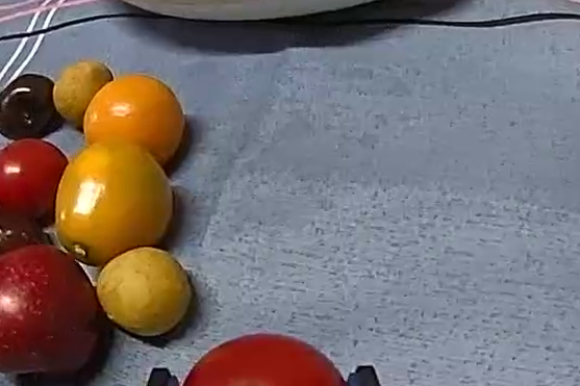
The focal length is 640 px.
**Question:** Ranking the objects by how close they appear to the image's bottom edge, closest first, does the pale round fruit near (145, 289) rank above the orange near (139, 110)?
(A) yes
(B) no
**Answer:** A

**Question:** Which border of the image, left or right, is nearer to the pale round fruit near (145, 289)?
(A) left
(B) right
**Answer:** A

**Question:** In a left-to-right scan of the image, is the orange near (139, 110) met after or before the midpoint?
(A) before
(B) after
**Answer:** A

